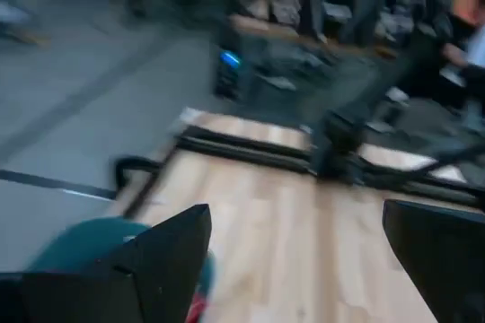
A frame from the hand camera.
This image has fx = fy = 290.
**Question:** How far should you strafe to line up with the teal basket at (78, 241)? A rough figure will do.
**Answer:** Left by 24 cm

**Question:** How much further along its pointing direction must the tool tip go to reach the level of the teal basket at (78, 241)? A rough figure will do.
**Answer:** Around 20 cm

